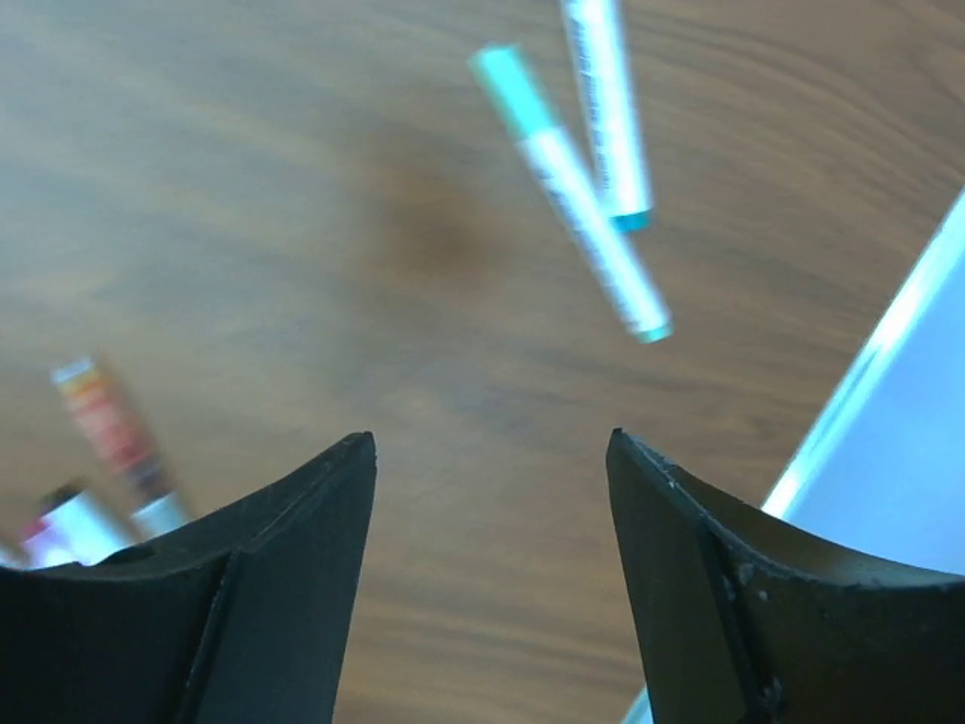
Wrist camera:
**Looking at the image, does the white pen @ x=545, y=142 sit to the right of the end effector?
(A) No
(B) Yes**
(B) Yes

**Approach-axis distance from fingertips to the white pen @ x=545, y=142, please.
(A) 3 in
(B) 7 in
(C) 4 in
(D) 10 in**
(C) 4 in

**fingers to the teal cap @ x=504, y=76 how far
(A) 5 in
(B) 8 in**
(A) 5 in

